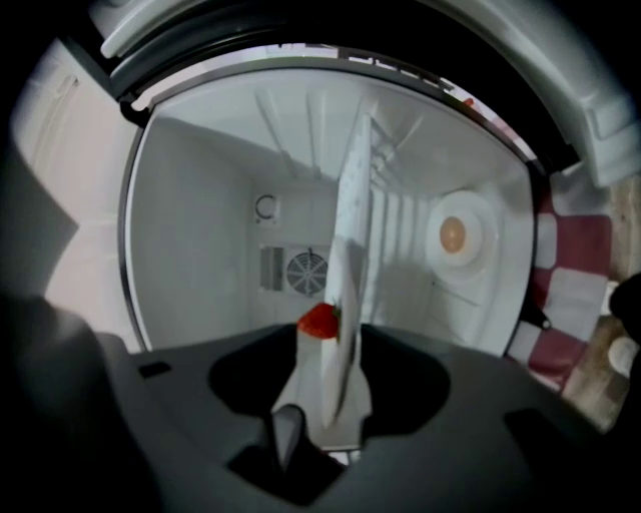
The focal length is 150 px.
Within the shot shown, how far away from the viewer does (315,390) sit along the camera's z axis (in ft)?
0.642

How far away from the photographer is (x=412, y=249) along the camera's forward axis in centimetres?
28.7

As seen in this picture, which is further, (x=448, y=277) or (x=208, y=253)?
(x=448, y=277)

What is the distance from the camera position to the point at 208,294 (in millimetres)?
179

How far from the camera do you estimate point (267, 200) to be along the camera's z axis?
269mm

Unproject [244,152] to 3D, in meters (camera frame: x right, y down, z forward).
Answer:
(-0.099, -0.128, 0.158)

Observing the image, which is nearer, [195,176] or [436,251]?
[195,176]

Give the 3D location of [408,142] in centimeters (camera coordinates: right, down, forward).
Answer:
(8.5, -11.1, 11.9)

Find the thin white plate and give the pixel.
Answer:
(352, 231)

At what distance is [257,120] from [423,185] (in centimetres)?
24.9

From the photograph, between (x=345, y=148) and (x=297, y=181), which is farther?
(x=297, y=181)

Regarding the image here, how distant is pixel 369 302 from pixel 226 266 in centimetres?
27.9

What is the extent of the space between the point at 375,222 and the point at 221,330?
0.337 metres

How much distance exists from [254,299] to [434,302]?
1.172ft

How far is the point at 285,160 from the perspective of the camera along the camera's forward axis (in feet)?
0.603

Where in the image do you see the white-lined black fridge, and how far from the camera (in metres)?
(190, 261), 0.146 metres

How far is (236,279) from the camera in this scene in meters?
0.252

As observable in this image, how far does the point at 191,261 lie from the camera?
0.148m

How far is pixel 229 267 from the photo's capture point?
0.230m
